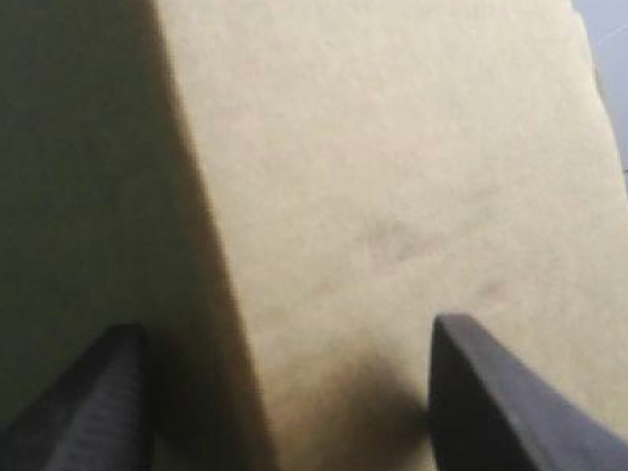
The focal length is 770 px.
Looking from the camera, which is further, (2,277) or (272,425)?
(2,277)

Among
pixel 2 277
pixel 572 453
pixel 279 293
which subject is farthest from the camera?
pixel 2 277

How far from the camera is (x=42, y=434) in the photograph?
0.086m

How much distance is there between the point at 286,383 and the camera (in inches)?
4.35

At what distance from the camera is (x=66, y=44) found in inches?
4.61

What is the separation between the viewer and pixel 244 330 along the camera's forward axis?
0.349 feet

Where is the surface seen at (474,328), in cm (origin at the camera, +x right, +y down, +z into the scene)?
(2.3, 1.3, 11.1)

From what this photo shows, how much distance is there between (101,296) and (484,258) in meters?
0.074

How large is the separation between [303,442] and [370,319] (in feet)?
0.077

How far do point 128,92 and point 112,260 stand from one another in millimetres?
28

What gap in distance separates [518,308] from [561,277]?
24mm

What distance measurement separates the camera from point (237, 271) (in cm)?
10.6

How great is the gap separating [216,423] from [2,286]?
6.7 cm

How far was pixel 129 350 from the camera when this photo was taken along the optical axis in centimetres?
10.7

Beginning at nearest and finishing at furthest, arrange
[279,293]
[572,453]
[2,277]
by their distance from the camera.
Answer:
1. [572,453]
2. [279,293]
3. [2,277]

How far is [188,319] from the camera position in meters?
0.110

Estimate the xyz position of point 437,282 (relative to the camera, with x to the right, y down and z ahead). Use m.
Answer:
(0.022, 0.008, 0.140)

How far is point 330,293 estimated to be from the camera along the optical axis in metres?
0.119

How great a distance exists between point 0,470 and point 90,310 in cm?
5.2

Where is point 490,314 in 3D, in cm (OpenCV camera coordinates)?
(3.4, 1.5, 15.2)

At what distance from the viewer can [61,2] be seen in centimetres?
11.6

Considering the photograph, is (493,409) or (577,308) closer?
(493,409)
